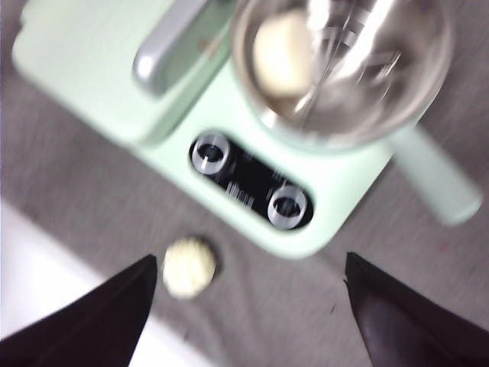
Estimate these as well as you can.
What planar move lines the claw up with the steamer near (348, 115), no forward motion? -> Go 0.075m right and 0.024m up.
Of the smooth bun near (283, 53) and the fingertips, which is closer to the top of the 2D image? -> The smooth bun near (283, 53) is closer to the top edge than the fingertips.
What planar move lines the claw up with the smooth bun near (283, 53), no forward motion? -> Go 0.024m right and 0.068m up.
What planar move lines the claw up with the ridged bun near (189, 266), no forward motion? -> Go 0.062m left and 0.135m down.
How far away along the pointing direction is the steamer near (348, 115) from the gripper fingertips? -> Roughly 0.166m.
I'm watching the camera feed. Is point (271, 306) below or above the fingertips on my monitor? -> In the picture, point (271, 306) is below the fingertips.
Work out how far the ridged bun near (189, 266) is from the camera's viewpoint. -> It's 0.351m away.
